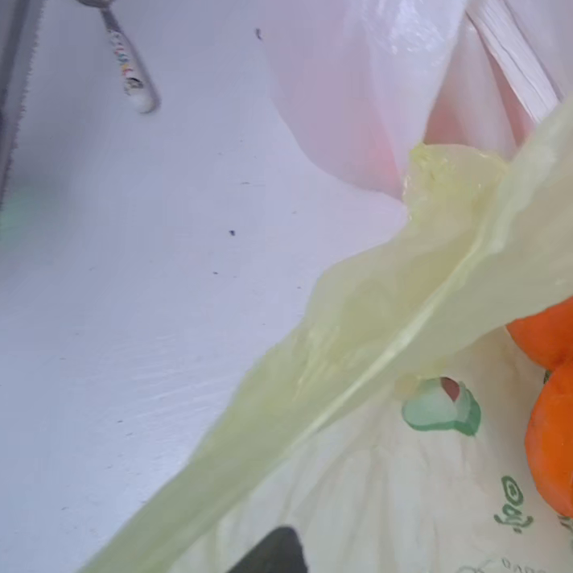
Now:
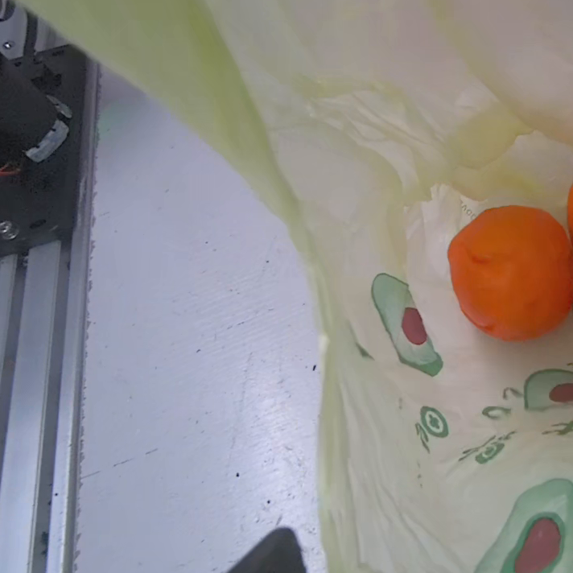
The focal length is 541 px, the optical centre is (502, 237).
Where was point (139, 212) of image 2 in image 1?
[36, 356]
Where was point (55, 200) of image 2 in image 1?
out of view
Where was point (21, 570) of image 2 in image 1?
out of view
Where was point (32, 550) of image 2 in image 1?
out of view
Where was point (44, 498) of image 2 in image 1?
out of view
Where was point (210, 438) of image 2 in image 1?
out of view
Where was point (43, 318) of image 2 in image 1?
out of view
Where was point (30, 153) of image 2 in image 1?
out of view
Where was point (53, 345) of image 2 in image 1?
out of view
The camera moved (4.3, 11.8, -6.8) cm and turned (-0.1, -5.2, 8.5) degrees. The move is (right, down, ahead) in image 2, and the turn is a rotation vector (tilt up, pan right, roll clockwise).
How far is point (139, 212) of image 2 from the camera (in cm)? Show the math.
Match in image 1: (36, 356)
Lens distortion: small, but non-square pixels can throw off triangulation
Estimated depth ≈ 40.2 cm
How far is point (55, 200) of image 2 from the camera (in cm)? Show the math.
Match in image 1: out of view, so can't triangulate
Estimated depth ≈ 39.4 cm
